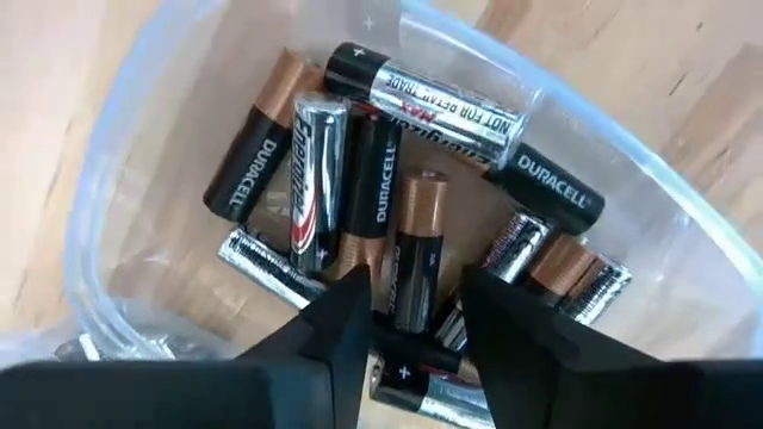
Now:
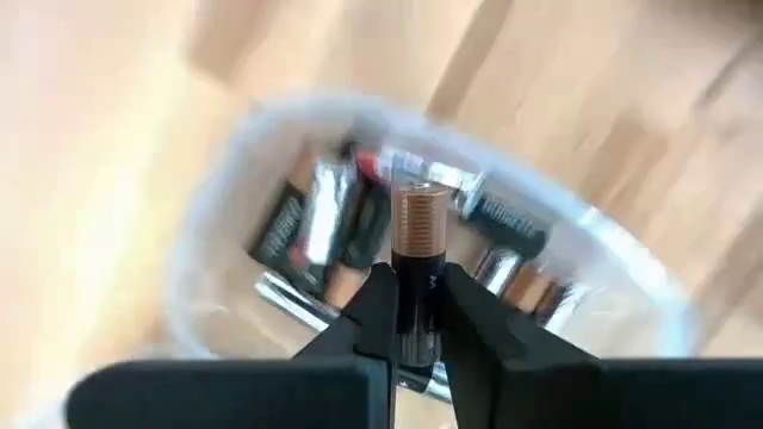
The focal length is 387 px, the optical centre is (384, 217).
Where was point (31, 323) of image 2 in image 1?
out of view
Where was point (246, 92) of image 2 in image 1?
out of view
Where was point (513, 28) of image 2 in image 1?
out of view
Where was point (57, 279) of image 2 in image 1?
out of view
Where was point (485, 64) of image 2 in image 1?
out of view
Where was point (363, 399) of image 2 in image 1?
on the gripper
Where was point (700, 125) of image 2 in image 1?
out of view
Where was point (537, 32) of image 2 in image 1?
out of view
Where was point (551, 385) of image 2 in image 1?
on the gripper
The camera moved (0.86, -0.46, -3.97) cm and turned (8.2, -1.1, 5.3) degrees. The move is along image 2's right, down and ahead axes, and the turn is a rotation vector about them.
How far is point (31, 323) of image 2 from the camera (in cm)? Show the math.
Match in image 1: out of view, so can't triangulate
Depth ~ 19.2 cm
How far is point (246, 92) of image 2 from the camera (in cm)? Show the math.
Match in image 1: out of view, so can't triangulate
Depth ~ 18.1 cm
